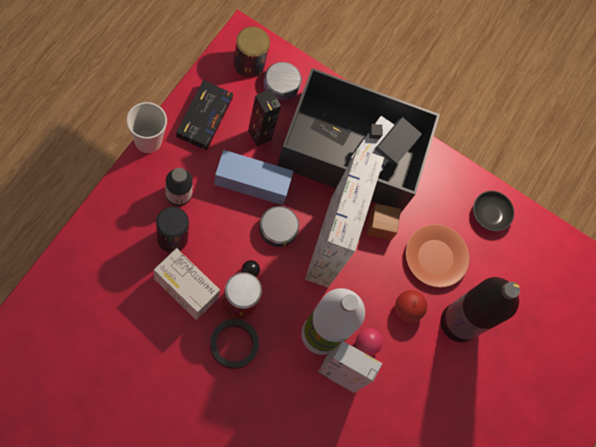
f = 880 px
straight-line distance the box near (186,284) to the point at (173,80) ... 120cm
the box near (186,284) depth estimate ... 177cm
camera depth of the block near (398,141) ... 189cm
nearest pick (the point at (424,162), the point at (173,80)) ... The point at (424,162)
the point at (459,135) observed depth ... 289cm
